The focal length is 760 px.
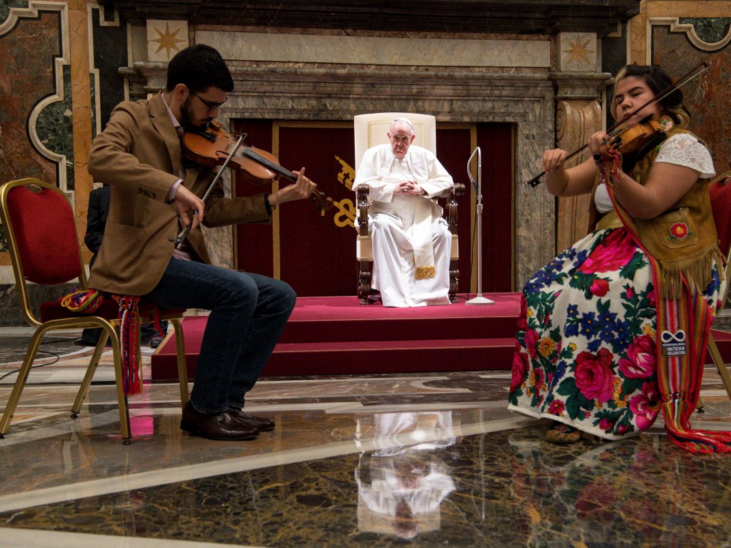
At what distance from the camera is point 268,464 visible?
226cm

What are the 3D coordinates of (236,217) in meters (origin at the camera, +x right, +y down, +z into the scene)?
(-0.48, -0.21, 2.80)

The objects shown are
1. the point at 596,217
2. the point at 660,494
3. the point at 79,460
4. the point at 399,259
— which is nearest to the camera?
the point at 660,494

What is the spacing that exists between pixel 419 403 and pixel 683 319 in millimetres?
1151

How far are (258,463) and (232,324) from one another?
462 millimetres

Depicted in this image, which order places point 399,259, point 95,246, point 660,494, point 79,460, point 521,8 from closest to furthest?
point 660,494 → point 79,460 → point 95,246 → point 399,259 → point 521,8

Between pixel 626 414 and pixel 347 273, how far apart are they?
513 cm

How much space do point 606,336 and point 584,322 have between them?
0.28 ft

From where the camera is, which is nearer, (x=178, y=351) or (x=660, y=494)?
(x=660, y=494)

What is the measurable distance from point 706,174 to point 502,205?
16.8 feet

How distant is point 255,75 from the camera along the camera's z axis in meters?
6.93

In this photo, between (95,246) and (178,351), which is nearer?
(178,351)

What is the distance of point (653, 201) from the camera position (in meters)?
2.47

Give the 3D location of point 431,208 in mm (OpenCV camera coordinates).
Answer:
(510, -507, 5876)

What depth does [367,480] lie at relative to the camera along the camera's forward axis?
2088 mm

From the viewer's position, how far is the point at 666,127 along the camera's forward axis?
261 cm

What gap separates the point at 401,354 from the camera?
4.08 metres

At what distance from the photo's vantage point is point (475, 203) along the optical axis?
7.58m

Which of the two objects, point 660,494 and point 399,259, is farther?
point 399,259

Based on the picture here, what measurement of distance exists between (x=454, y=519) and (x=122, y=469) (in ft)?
3.39

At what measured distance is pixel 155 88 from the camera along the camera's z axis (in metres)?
6.74

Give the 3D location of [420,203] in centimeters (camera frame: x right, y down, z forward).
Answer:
(42, -55, 585)

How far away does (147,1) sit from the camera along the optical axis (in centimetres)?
659
